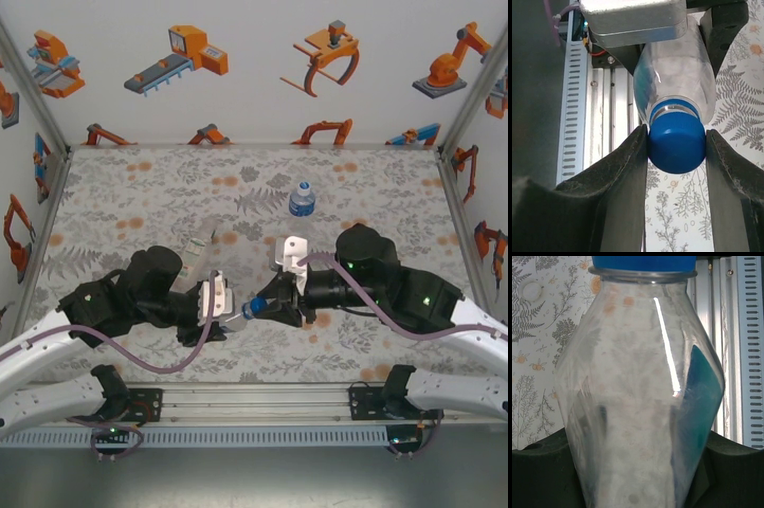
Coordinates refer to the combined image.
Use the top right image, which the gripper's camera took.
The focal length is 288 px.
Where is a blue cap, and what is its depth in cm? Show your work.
Position in the image: (678, 143)
Endpoints: (676, 112), (676, 173)
Size in the image = 173 - 112 = 61 px
Physical size ≈ 3.0 cm
Distance = focal length · physical size / size in the image = 288 · 3.0 / 61 = 14.2 cm
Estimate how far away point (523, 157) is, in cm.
45.2
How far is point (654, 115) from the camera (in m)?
0.16
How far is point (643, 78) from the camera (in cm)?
18.7
